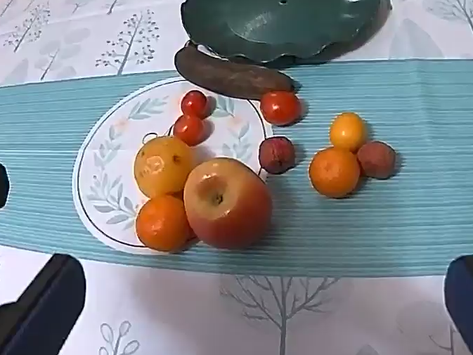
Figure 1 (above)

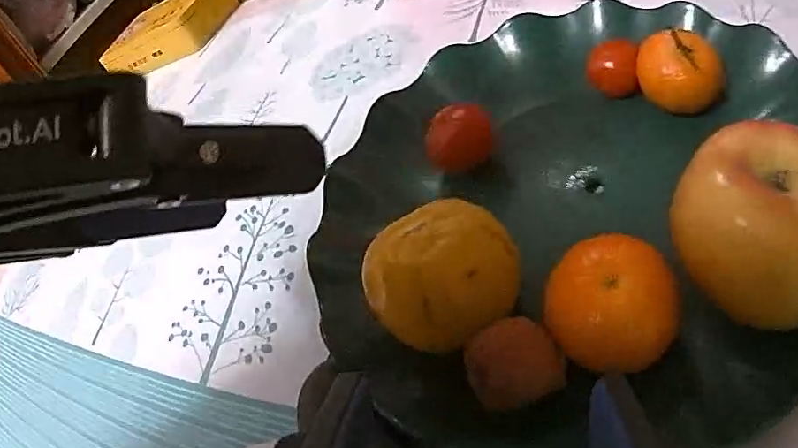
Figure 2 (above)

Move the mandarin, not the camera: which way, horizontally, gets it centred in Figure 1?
right
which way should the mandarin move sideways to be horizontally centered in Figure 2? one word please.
left
